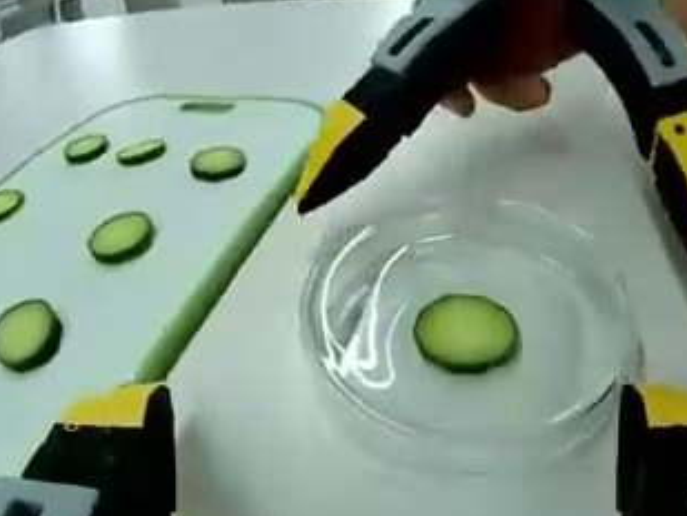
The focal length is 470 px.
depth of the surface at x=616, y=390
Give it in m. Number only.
0.125

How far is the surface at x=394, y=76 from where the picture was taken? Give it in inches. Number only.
7.1

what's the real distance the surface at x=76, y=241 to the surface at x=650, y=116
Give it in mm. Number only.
245

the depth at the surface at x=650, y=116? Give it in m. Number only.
0.130

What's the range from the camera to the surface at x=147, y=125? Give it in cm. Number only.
29.7

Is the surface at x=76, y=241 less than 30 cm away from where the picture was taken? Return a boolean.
true

